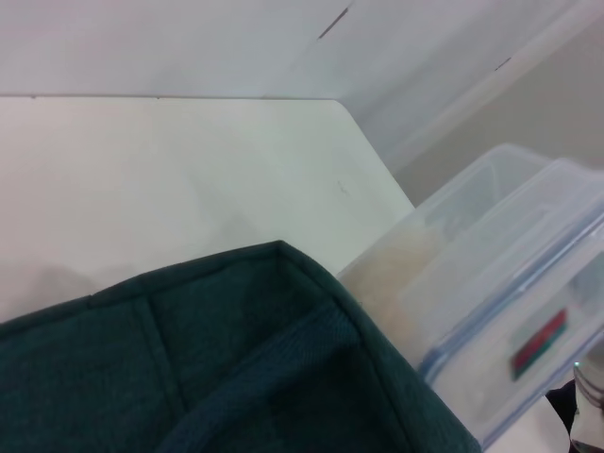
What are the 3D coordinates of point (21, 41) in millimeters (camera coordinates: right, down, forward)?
(-185, -127, 392)

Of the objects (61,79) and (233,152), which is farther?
(233,152)

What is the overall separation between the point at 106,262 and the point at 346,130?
484mm

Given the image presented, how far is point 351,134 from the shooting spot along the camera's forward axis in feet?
2.709

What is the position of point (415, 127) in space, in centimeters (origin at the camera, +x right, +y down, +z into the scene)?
(26.8, -22.8, 129.1)

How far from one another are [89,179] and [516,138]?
1.278m

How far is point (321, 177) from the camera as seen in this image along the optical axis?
702mm

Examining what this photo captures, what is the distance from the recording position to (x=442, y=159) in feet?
5.189

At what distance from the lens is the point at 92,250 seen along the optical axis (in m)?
0.416

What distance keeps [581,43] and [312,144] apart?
0.965m

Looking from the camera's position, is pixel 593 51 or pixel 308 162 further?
pixel 593 51

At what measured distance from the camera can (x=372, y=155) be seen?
840mm

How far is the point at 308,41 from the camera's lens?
625 millimetres

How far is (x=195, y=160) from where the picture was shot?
21.74 inches

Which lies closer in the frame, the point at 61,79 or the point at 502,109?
the point at 61,79

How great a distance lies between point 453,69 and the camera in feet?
3.386

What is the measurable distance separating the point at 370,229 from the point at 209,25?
33.0cm
